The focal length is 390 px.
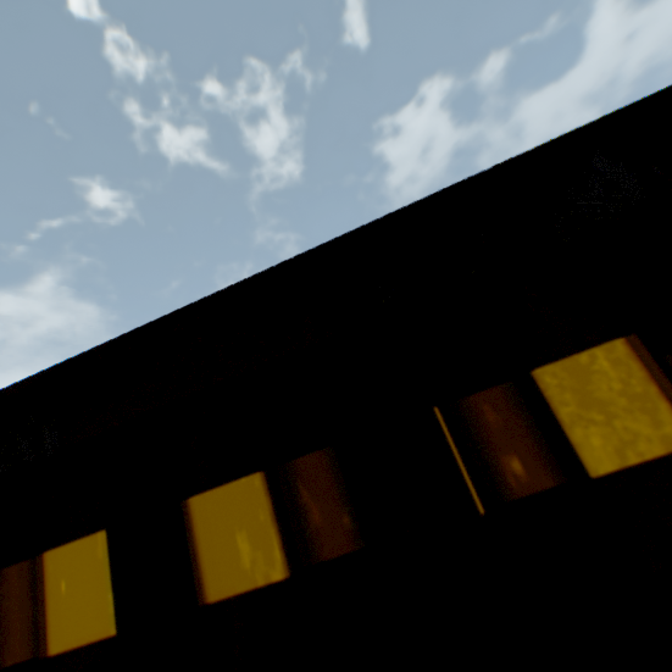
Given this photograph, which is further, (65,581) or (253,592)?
(65,581)

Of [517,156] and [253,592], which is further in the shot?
[517,156]

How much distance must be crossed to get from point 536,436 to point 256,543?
45cm

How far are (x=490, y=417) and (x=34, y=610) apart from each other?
2.79ft

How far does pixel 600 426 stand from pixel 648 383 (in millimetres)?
87

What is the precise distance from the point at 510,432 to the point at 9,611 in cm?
92

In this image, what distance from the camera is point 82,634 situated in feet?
1.99

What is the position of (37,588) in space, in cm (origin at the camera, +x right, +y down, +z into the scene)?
(-54, 46, 67)

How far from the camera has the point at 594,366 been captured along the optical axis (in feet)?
1.89

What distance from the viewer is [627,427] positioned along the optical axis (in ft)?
1.78

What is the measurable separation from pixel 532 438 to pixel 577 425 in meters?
0.06

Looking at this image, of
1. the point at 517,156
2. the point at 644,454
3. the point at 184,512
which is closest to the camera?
the point at 644,454

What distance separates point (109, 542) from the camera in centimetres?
65

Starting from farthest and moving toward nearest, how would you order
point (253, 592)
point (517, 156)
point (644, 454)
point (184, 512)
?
point (517, 156) > point (184, 512) > point (253, 592) > point (644, 454)

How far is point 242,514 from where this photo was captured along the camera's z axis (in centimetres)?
61

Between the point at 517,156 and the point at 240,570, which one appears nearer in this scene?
the point at 240,570

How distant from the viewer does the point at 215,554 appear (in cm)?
60

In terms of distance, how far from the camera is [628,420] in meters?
0.55

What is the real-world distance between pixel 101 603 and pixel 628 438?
2.74 feet

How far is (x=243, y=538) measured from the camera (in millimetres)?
602

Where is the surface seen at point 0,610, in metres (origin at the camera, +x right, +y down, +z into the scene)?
(-0.61, 0.50, 0.67)

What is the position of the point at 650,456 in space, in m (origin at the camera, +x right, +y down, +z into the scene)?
(0.41, 0.16, 0.53)

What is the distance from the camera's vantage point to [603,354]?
0.58 m
